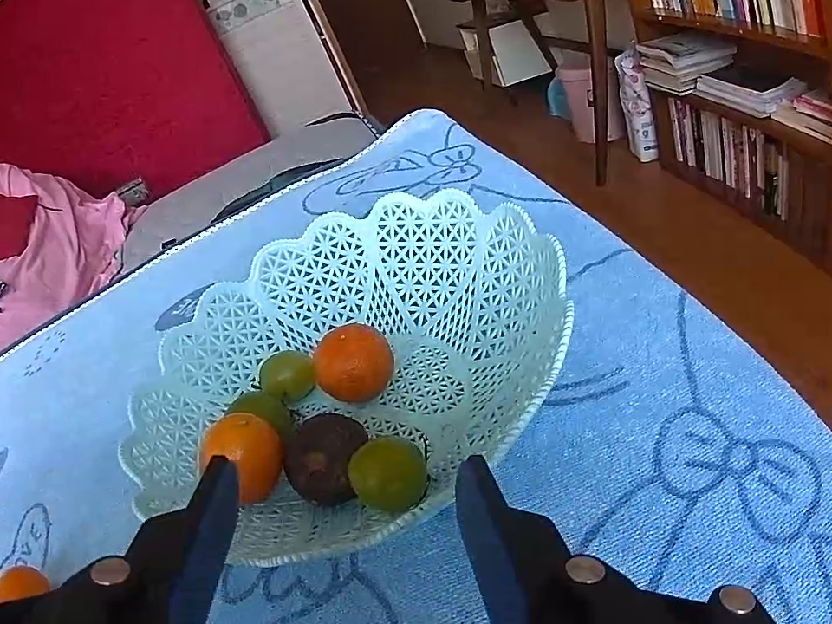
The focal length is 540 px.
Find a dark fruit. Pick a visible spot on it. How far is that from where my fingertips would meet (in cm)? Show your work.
Where the fingertips would meet: at (346, 483), depth ≈ 12.9 cm
Dark fruit: at (321, 450), depth ≈ 21.6 cm
Forward = object depth − fingertip depth = 21.6 − 12.9 = 8.7 cm
Right of the fingertips ≈ -0.9 cm
Down from the fingertips ≈ 1.0 cm
Distance = √(forward² + right² + down²) = √(8.7² + (-0.9)² + 1.0²) = 8.8 cm
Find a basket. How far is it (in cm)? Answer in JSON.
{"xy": [461, 286], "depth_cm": 27.3}
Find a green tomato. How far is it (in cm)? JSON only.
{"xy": [288, 375], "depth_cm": 27.5}
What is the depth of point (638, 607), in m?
0.064
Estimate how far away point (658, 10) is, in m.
1.202
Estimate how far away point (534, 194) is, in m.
0.350
